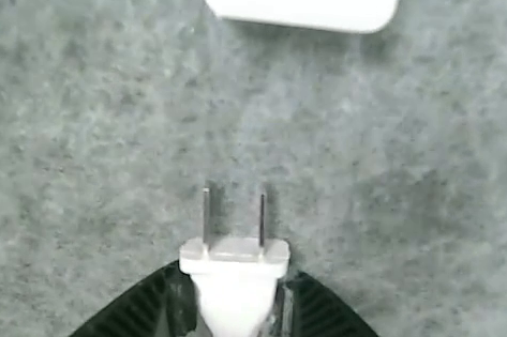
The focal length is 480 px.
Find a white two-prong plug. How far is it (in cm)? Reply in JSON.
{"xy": [235, 271], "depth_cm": 10.9}
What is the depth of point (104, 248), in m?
0.12
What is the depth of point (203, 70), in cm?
10.0
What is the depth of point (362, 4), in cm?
7.5
